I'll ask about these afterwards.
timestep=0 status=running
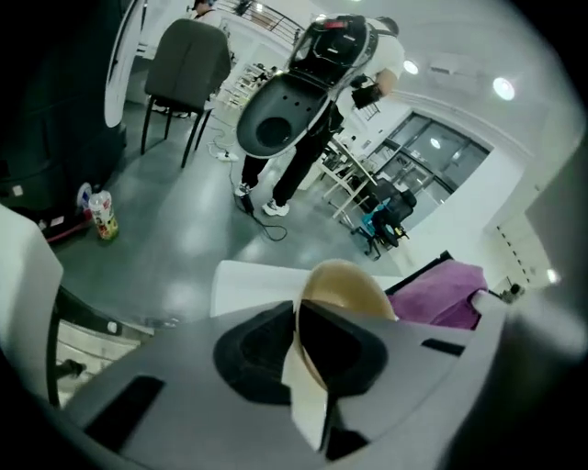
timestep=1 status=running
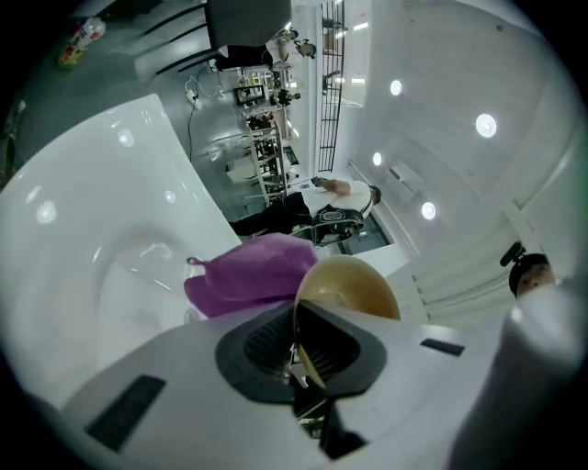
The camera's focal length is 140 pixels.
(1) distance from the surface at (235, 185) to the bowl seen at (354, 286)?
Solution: 2.074 m.
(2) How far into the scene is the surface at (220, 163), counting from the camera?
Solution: 1.319 m.
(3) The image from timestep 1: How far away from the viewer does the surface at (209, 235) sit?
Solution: 0.253 m.
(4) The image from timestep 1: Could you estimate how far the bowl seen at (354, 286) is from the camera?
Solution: 0.139 m.
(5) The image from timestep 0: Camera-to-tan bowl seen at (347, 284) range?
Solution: 0.132 m.
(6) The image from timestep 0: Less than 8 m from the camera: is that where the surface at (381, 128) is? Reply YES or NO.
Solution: YES.
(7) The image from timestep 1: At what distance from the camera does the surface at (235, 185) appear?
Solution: 1.847 m.
